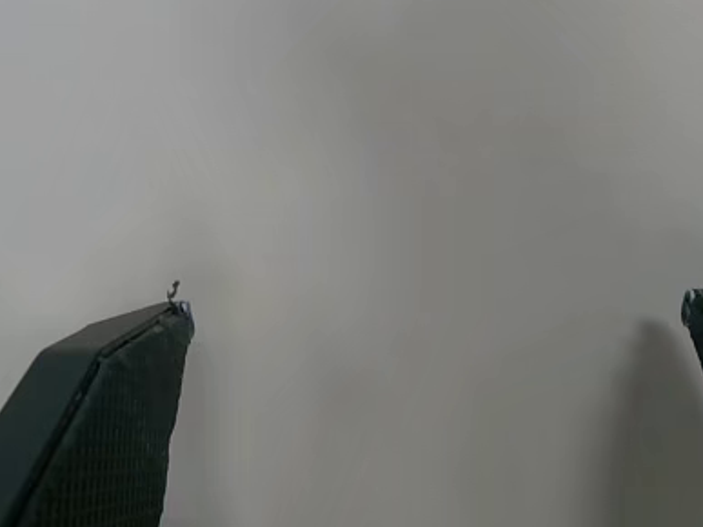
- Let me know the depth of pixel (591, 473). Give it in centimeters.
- Around 9.6cm.
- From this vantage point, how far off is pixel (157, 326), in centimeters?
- Around 8.9cm.
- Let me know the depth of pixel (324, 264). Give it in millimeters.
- Around 110mm.
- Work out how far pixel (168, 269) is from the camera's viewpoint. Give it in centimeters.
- Around 11.1cm.
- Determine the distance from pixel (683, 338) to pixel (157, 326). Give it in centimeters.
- Around 7.4cm.
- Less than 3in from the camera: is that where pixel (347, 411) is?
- No.
